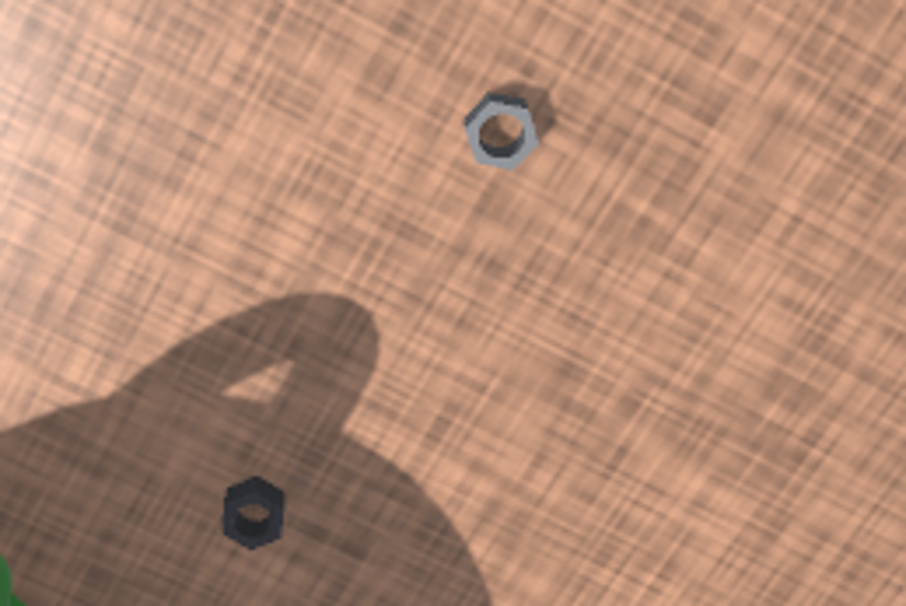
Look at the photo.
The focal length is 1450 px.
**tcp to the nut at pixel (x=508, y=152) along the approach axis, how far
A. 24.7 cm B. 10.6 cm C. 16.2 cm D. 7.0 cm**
B

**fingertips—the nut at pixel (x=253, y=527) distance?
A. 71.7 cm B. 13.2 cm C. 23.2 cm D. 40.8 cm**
B

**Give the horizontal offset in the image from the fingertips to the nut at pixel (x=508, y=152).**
1.7 cm right

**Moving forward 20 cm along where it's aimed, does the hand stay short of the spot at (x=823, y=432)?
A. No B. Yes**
A

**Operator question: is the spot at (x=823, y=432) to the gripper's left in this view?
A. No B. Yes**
A

